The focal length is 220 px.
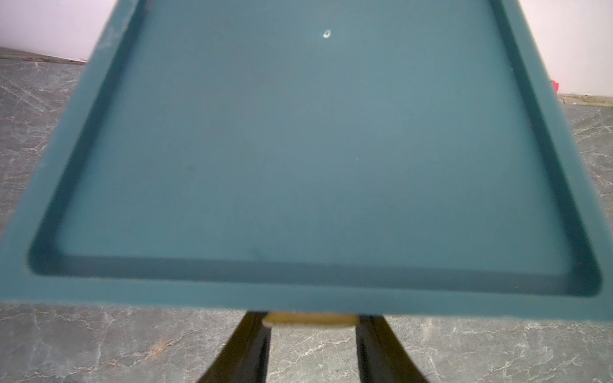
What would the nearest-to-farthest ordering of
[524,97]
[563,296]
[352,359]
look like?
[563,296] < [524,97] < [352,359]

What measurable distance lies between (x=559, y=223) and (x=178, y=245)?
0.382ft

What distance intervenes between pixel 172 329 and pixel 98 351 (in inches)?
3.06

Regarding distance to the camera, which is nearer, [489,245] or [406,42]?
[489,245]

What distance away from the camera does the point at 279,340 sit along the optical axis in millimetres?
252

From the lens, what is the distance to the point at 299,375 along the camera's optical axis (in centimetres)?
24.3

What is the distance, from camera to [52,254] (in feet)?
0.204

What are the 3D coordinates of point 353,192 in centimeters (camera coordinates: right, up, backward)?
(1.6, 0.0, -7.2)

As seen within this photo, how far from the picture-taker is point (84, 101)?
0.248ft

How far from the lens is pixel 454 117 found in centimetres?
8.1

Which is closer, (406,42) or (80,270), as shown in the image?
(80,270)

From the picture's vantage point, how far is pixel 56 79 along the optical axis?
0.352 metres

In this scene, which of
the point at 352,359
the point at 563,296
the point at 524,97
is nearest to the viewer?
the point at 563,296

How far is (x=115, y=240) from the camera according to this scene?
0.212 ft

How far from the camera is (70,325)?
25.4 cm

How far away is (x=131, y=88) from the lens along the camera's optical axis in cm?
8.2

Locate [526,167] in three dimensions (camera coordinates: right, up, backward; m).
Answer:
(0.075, 0.008, -0.073)

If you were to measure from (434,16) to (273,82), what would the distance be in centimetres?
7.9

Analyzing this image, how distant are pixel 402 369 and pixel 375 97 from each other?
81mm

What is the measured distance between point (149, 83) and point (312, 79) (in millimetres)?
62

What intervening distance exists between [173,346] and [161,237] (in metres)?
0.256

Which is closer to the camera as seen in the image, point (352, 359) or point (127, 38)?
point (127, 38)

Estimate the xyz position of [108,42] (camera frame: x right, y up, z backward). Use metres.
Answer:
(-0.076, 0.053, -0.085)
